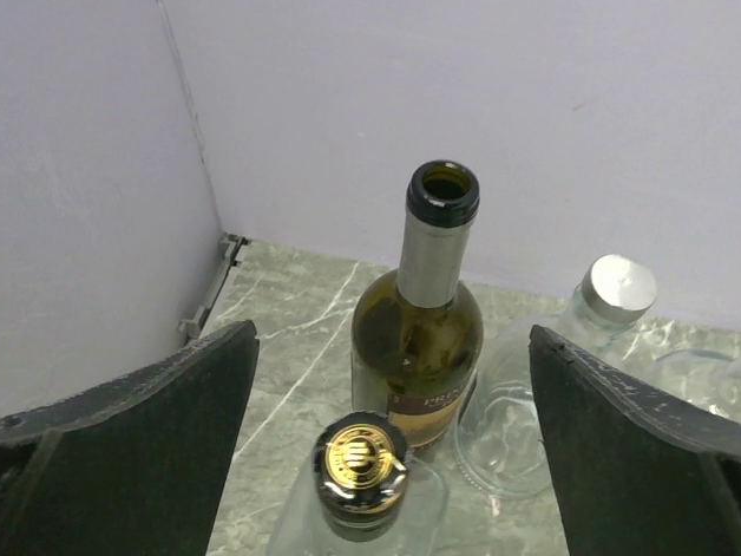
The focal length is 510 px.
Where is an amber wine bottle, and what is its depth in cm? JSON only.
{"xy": [415, 320], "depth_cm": 25.2}
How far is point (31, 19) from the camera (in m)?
0.26
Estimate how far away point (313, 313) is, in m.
0.50
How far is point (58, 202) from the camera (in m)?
0.30
